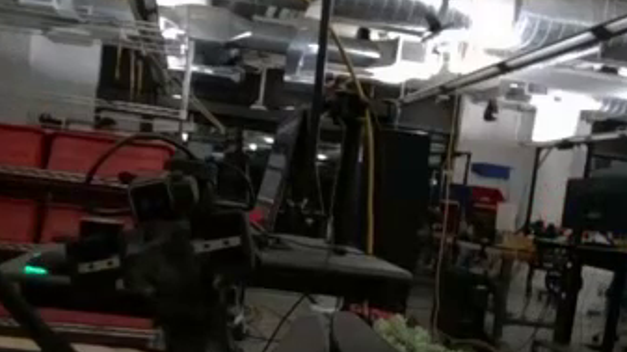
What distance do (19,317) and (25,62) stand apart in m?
4.279

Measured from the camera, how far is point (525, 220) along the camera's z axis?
17.312ft

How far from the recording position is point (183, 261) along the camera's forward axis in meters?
0.579

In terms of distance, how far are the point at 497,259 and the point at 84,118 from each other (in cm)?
334.2

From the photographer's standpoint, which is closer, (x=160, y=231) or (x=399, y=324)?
(x=160, y=231)

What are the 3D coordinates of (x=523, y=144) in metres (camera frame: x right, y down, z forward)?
(1.779, -0.253, 5.430)

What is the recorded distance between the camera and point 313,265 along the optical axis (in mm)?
1117

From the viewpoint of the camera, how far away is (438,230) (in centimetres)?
475.6

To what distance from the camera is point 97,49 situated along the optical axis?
4544 millimetres

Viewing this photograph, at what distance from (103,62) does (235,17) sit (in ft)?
3.484

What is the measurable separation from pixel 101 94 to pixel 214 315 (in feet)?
13.738

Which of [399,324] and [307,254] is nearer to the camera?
[399,324]

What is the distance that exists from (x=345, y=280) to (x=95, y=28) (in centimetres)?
400.8

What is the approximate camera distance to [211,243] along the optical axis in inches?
23.62

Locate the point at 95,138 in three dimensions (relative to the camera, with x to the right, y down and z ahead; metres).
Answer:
(-0.904, -0.154, 2.473)

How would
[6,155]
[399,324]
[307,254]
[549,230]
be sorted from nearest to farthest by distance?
[399,324] < [307,254] < [6,155] < [549,230]

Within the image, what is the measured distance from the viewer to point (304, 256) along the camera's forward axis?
1189 millimetres

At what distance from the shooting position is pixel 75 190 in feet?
8.021

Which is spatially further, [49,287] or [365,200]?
[365,200]

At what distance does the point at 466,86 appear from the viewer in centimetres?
531.6

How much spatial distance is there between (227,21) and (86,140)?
252.6 cm

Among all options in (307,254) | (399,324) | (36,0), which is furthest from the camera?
(36,0)

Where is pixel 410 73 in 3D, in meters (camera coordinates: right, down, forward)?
(0.801, -0.848, 5.352)
